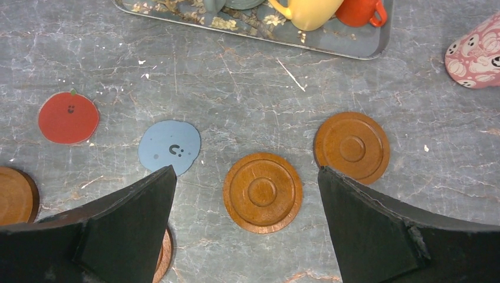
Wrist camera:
Operator: How distant is the amber coaster @ <263, 185> from the gripper fingertips, in centimeters?
Robot: 21.0 cm.
Operator: What about the dark brown coaster @ <19, 197>, within 30 cm of the jaw tips?
Robot: No.
Operator: How far sideways must you move the gripper to be aligned with the blue coaster @ <171, 141>, in centimeters?
Robot: Left by 11.0 cm.
Operator: How far are the gripper fingertips from the red coaster @ <68, 115>, in centimeters?
Robot: 34.8 cm.
Operator: Range to the blue coaster @ <171, 141>, in centimeters?
Robot: 36.7 cm.
